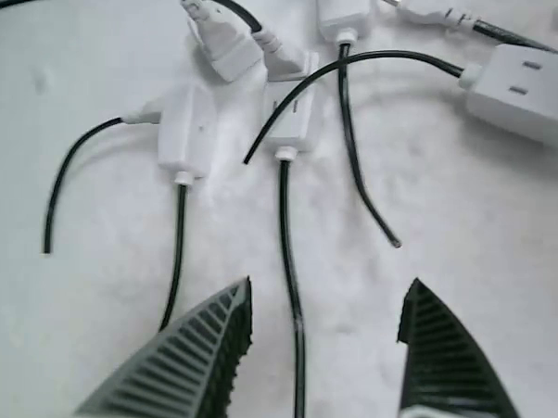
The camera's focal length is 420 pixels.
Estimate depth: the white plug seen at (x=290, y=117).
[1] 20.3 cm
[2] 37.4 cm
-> 1
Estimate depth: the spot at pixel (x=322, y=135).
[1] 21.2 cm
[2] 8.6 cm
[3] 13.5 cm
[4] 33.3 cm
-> 1
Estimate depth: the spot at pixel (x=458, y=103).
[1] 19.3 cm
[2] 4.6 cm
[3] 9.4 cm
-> 1
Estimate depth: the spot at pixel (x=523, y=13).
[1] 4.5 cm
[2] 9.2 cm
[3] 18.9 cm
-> 3
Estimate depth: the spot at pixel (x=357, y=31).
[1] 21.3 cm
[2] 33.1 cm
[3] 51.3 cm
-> 1
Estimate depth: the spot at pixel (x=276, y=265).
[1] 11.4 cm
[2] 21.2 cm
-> 2
